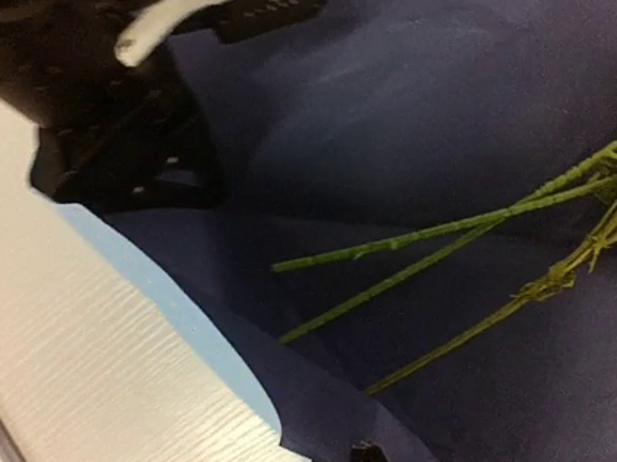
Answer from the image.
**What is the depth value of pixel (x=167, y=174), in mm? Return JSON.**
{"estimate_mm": 224}

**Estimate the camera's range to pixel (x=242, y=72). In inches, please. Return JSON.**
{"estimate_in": 11.8}

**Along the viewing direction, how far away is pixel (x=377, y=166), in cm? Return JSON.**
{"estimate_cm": 28.3}

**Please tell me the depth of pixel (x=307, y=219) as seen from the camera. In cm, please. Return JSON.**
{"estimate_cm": 28.4}

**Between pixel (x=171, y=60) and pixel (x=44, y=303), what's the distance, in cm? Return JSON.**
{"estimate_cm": 19.0}

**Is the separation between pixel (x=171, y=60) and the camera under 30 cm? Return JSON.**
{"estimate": true}

